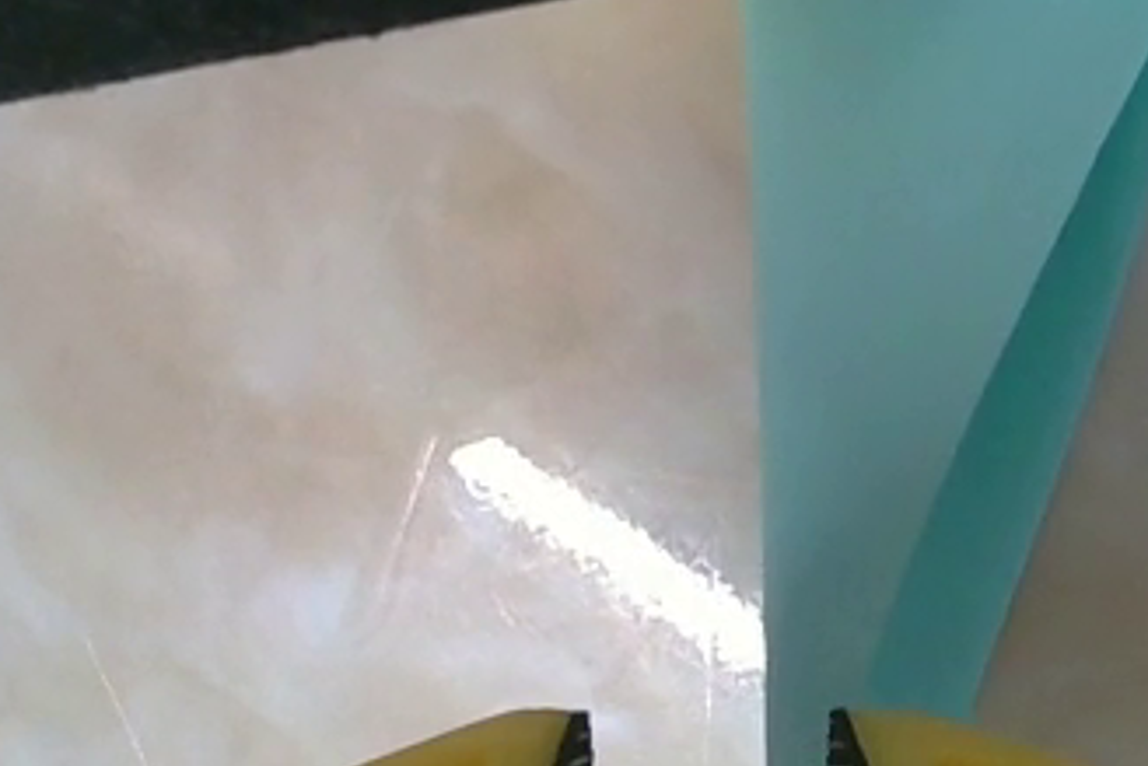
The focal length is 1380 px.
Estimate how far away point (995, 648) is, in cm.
11.1
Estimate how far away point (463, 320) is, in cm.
12.8
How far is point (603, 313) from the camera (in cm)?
12.2
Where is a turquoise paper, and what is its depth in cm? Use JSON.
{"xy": [971, 75], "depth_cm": 10.8}
